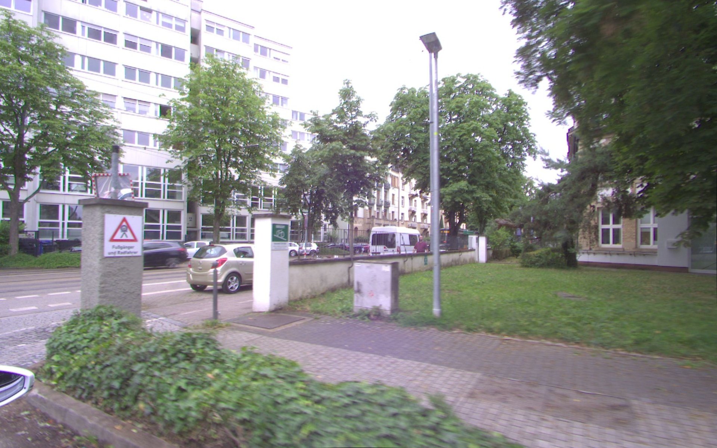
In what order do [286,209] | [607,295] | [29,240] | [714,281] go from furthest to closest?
[286,209] > [29,240] > [714,281] > [607,295]

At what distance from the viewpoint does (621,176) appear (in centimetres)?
1418

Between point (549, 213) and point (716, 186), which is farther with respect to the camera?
point (549, 213)

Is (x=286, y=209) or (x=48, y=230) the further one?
(x=286, y=209)

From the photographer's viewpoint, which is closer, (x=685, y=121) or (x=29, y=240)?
(x=685, y=121)

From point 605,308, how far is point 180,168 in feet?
120

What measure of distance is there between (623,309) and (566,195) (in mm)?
9987

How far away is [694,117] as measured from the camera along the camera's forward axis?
18.9ft

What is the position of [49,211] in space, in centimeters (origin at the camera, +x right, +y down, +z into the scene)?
(-2690, -165, 3184)

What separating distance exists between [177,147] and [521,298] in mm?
30661

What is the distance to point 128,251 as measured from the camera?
16.0 feet

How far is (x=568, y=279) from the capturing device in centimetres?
1271

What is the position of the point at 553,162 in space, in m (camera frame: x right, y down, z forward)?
(9.56, -3.26, 18.05)

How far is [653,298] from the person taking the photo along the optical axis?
9045mm

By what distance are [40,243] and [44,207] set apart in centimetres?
1028

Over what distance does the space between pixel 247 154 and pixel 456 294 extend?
2568 centimetres

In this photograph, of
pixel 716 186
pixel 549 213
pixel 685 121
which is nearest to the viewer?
pixel 685 121

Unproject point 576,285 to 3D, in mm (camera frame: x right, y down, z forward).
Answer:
(6696, 1625, 11291)

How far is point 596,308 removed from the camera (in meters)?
7.04

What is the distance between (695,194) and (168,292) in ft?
44.7

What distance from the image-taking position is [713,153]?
26.1 feet

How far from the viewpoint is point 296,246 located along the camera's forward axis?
26.9ft

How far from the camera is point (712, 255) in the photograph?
1734 cm
